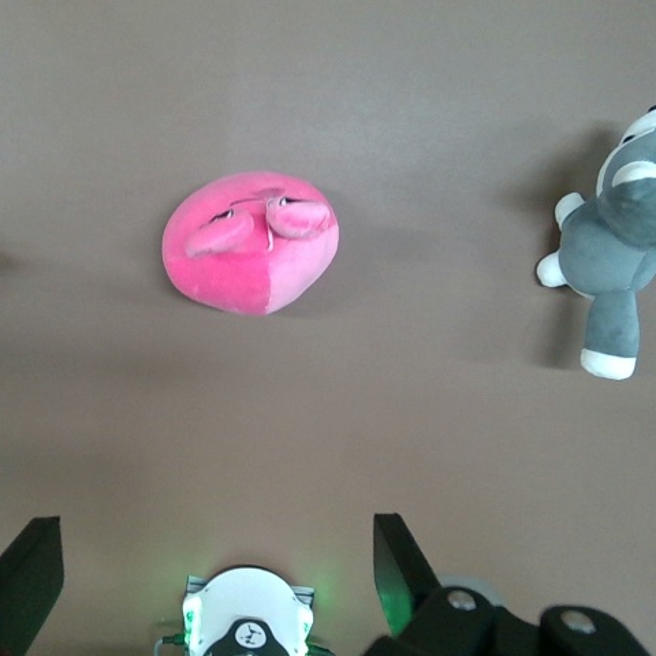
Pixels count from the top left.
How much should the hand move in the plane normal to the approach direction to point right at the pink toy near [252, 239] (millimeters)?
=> Right: 13 mm / up: 105 mm.
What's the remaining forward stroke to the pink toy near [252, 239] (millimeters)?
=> Around 340 mm.
